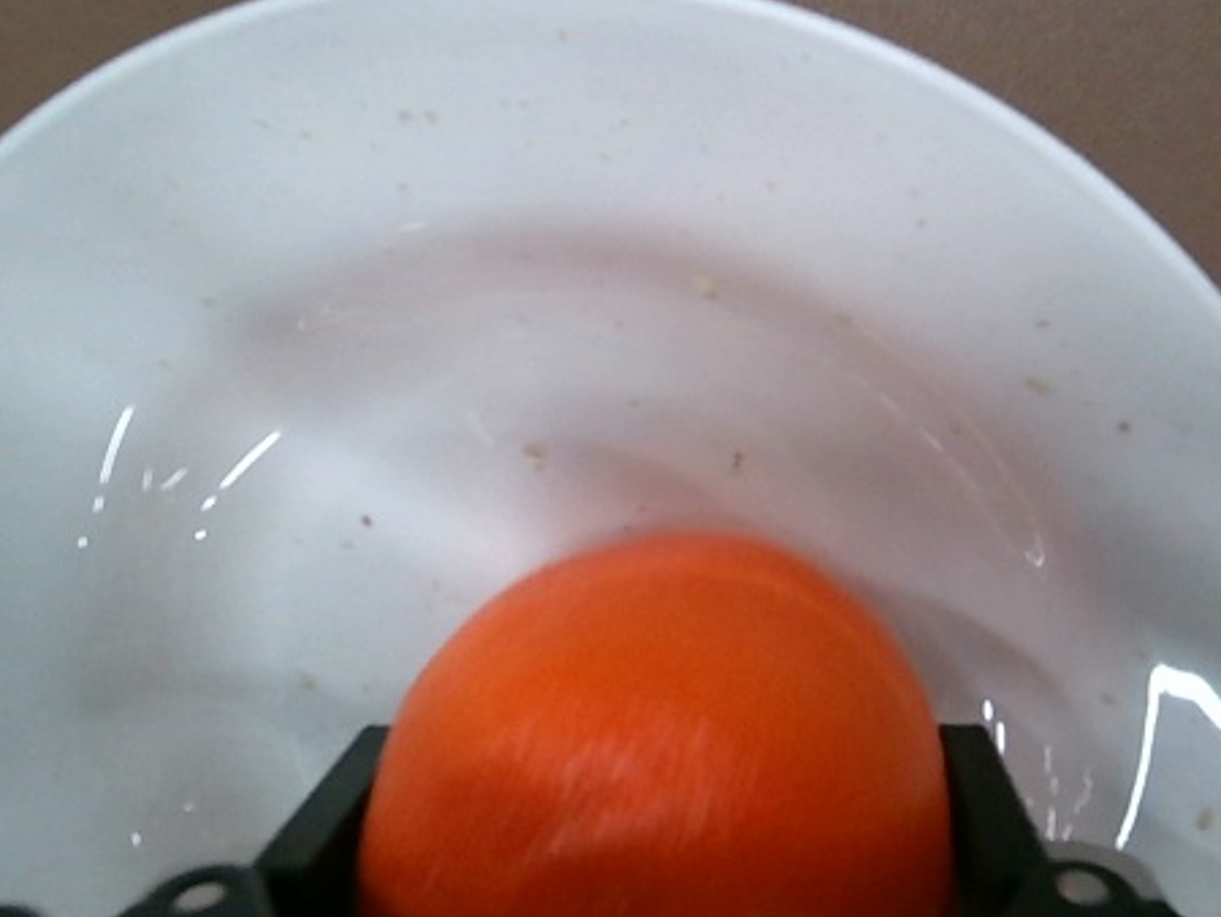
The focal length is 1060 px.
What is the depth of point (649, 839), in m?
0.108
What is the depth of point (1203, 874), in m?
0.161
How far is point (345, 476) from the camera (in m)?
0.167
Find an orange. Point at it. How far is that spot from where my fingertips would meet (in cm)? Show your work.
Where the fingertips would meet: at (675, 761), depth ≈ 16.4 cm
Orange: at (663, 771), depth ≈ 11.1 cm
Ahead = object depth - fingertip depth = 11.1 - 16.4 = -5.3 cm
Right of the fingertips ≈ 0.2 cm
Down from the fingertips ≈ -1.9 cm
Straight-line distance = √(ahead² + right² + down²) = √((-5.3)² + 0.2² + (-1.9)²) = 5.6 cm
